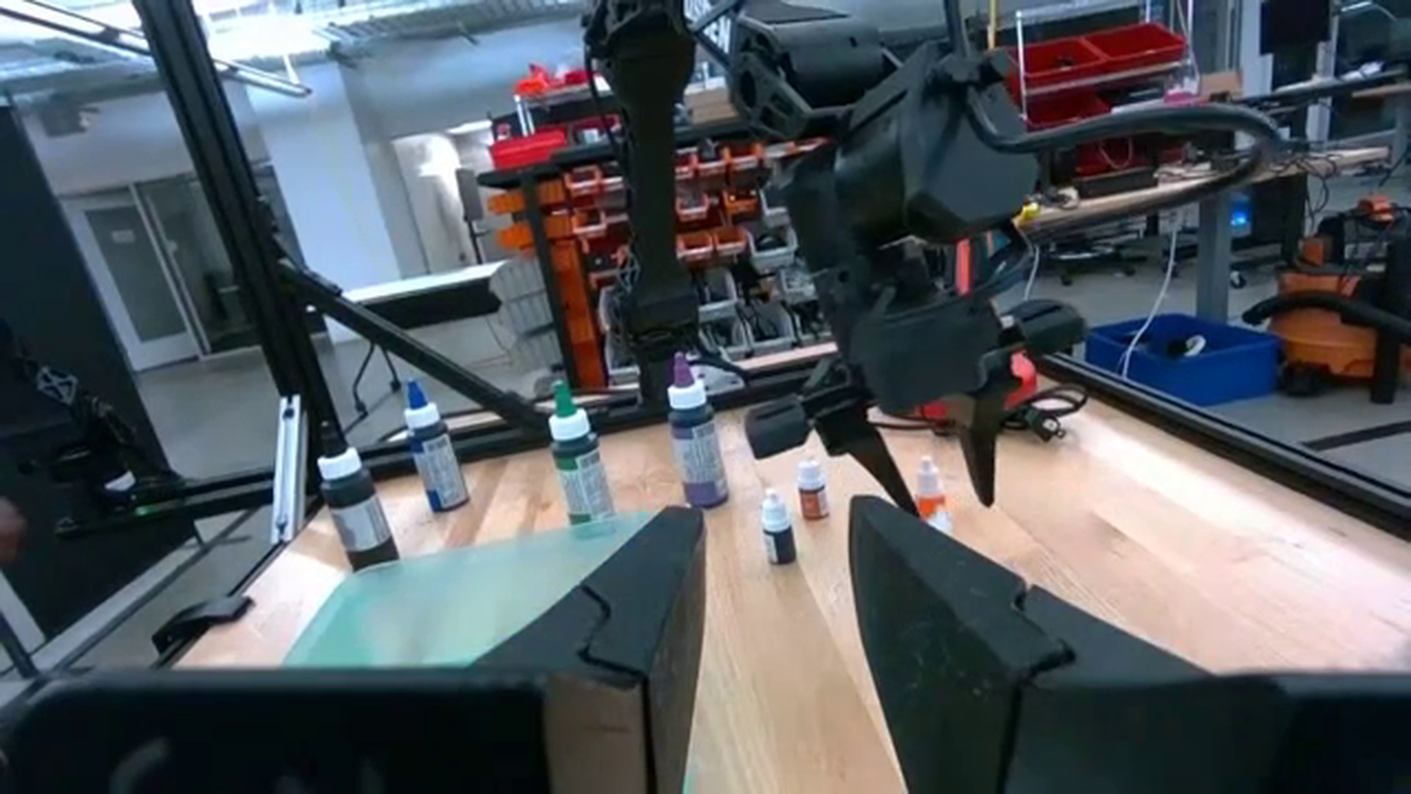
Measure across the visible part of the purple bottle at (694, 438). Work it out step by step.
Physical size ≈ 11.9 cm
Endpoints: (678, 353), (708, 505)
Size in pixels = sqrt((708 - 678)^2 + (505 - 353)^2) = 155 px
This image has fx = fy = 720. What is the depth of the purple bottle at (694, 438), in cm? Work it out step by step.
Depth = focal length * physical size / size in pixels = 720 * 11.9 / 155 = 55.3 cm
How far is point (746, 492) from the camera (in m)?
0.559
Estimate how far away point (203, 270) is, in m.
4.322
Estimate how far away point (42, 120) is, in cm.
396.4
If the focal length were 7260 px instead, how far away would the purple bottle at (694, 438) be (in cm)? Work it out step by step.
Depth = focal length * physical size / size in pixels = 7260 * 11.9 / 155 = 557.4 cm
